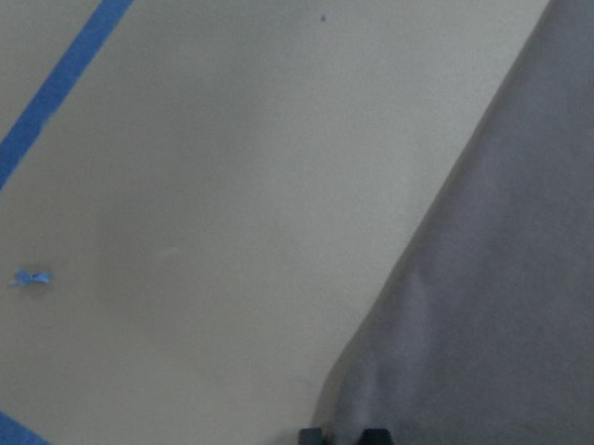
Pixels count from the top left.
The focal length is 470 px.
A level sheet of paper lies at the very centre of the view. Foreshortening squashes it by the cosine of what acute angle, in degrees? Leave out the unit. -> 6
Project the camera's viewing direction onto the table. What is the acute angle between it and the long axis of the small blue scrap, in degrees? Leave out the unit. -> 86
